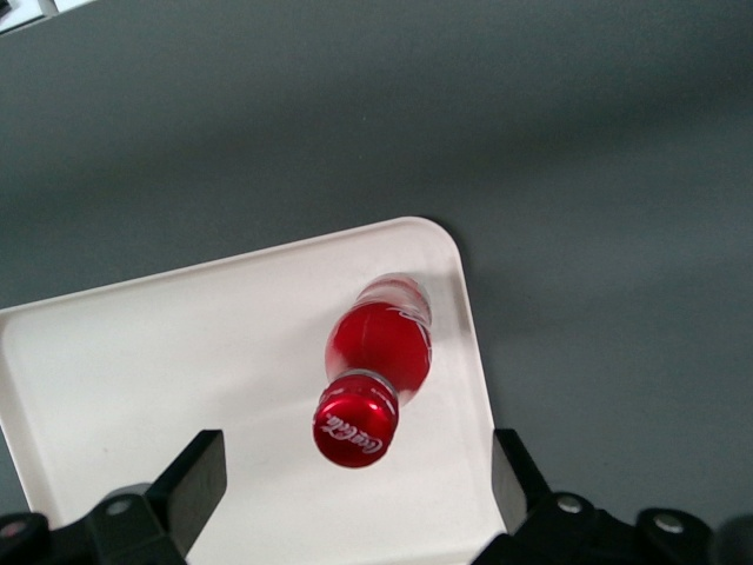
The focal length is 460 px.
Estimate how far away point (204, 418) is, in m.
0.346
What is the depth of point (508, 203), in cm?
30.9
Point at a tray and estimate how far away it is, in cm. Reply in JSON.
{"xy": [115, 371], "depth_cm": 34.6}
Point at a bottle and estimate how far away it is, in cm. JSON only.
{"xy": [378, 353], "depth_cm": 20.2}
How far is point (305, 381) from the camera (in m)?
0.336
